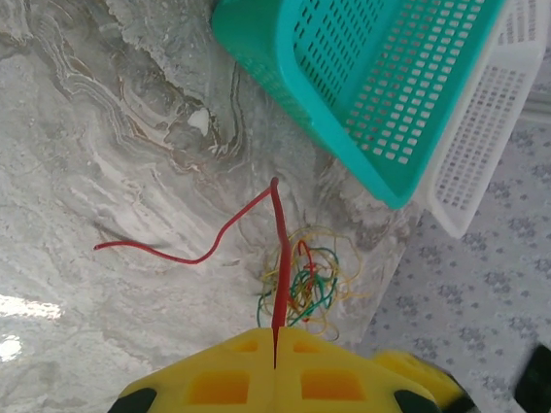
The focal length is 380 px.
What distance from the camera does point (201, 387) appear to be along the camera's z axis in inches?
2.81

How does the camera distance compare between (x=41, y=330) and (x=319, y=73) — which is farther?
(x=319, y=73)

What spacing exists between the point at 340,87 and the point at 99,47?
0.26m

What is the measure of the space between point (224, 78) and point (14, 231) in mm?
180

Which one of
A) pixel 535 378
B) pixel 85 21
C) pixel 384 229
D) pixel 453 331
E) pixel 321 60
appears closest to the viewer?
pixel 85 21

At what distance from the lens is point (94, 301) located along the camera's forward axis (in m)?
0.27

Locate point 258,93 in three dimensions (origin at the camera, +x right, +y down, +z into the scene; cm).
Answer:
(-1.5, -9.7, 32.8)

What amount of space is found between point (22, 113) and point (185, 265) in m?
0.17

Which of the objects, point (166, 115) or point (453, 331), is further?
point (453, 331)

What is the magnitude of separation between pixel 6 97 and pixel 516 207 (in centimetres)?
82.6

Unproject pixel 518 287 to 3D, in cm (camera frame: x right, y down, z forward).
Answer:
(44.7, 14.9, 70.4)

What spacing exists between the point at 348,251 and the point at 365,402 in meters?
0.52

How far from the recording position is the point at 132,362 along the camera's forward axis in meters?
0.32

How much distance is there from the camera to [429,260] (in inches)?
31.44

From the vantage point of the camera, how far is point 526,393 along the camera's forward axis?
0.24 meters

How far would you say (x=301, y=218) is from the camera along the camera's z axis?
44.3 centimetres

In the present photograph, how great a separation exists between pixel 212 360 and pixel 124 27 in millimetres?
222

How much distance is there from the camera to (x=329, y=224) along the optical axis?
499 millimetres

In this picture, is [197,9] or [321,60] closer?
[197,9]

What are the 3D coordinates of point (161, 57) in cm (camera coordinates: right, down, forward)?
(-7.6, -9.9, 25.2)

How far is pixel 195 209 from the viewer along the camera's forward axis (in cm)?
31.9

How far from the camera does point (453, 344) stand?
0.73 m

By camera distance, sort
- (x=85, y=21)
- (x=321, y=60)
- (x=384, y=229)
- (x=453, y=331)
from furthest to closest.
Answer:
(x=453, y=331) > (x=384, y=229) > (x=321, y=60) > (x=85, y=21)
